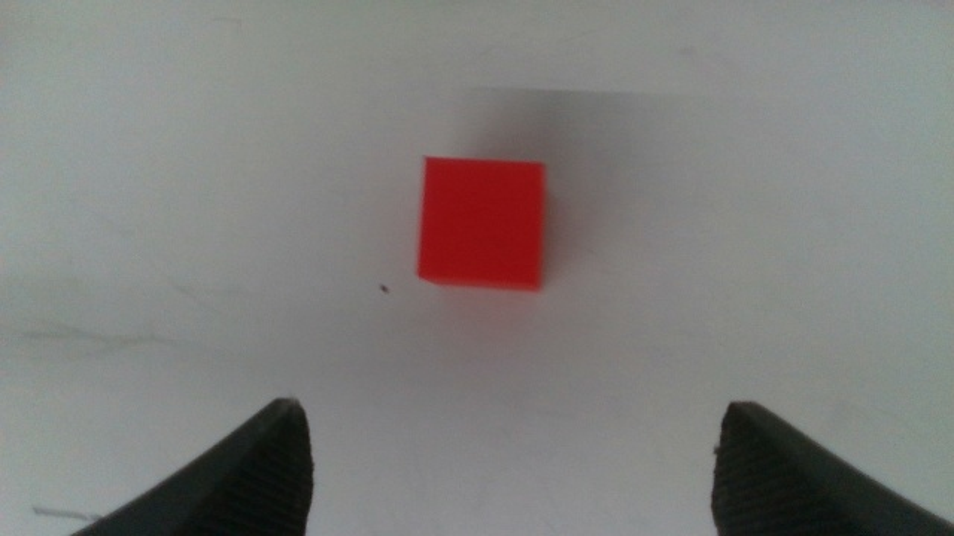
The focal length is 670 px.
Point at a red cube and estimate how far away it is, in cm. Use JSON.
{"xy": [480, 224], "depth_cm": 27.8}
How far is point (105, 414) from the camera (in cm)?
33.3
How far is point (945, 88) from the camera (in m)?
0.313
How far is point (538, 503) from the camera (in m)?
0.312
